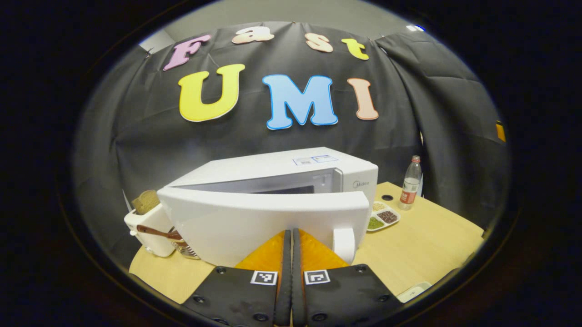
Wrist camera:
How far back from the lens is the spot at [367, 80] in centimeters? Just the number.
68
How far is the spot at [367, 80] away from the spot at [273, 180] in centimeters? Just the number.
95
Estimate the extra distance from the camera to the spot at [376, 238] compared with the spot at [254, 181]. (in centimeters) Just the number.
11
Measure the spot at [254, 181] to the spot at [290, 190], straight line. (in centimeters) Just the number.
6
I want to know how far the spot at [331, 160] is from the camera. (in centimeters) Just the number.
30
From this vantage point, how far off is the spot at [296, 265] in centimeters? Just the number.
8
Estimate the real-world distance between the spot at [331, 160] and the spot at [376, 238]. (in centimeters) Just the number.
32
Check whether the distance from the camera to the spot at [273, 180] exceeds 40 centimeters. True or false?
False
